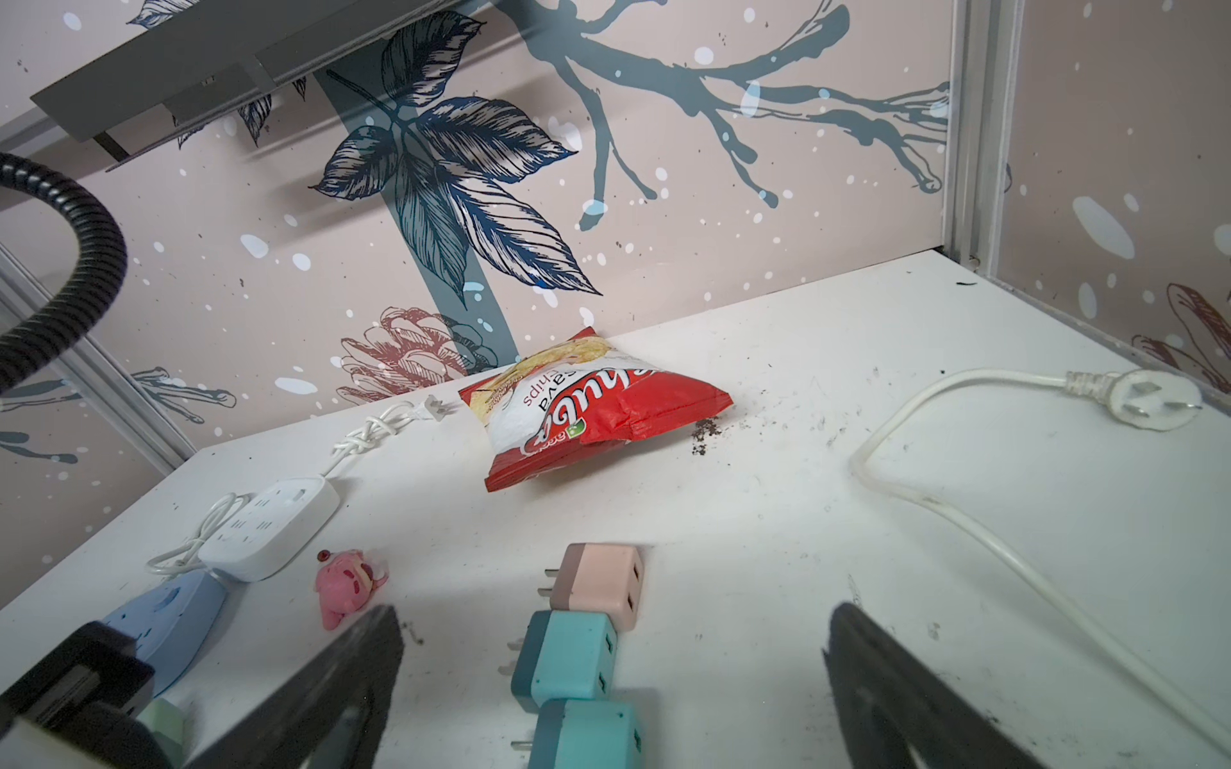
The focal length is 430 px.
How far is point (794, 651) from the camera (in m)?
0.212
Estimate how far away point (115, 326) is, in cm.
64.4
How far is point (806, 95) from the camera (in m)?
0.458
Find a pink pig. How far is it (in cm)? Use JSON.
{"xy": [348, 578], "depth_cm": 30.8}
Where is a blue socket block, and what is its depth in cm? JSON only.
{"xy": [566, 661], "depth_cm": 21.5}
